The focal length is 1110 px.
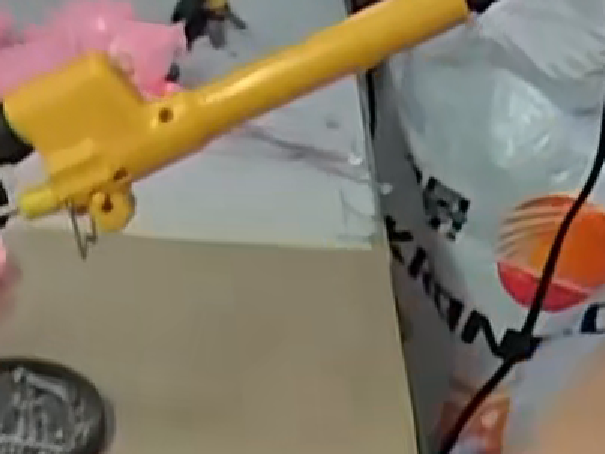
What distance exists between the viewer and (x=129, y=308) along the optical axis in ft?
1.662

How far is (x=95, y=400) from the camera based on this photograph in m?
0.414

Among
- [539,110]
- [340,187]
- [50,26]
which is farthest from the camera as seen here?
[539,110]

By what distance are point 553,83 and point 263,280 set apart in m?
0.288

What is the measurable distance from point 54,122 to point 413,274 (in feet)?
1.791

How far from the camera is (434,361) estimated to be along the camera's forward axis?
81.5cm

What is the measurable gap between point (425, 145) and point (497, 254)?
0.092 metres

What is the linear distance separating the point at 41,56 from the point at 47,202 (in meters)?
0.324

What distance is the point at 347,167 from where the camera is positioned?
60.5cm

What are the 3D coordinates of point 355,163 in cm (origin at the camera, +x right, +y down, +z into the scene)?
(2.8, -3.5, 60.9)

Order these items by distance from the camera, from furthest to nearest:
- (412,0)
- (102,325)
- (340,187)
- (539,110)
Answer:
(539,110), (340,187), (102,325), (412,0)

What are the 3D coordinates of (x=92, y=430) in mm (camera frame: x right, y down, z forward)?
(-77, 74, 398)

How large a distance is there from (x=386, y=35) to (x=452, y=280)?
0.486 m

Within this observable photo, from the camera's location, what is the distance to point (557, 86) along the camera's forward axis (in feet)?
2.389

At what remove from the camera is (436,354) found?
0.816 meters

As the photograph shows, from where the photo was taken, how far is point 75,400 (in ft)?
1.372

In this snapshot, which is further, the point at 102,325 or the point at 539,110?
the point at 539,110

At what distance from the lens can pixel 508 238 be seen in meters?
0.759

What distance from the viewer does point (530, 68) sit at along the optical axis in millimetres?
713

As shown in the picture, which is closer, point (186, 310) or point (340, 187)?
point (186, 310)

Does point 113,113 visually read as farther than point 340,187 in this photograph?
No

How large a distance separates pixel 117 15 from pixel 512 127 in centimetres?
27.8

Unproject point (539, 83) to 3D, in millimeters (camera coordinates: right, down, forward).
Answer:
(151, -91, 725)
